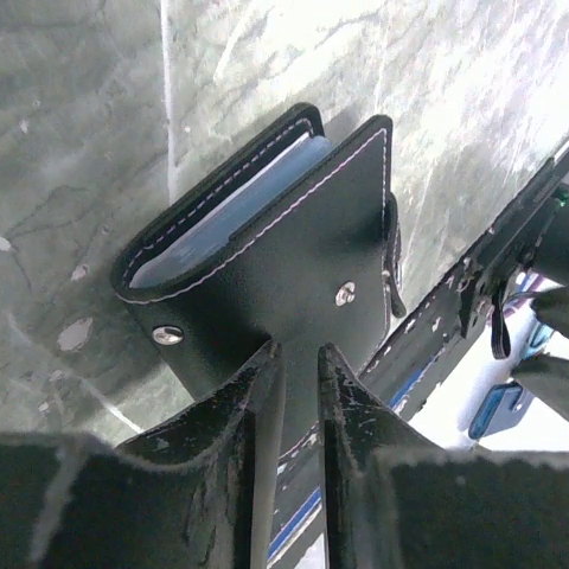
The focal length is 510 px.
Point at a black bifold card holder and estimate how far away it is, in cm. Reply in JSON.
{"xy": [264, 261], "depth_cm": 12.1}
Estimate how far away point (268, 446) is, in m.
0.11
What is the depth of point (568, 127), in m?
0.35
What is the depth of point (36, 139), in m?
0.09
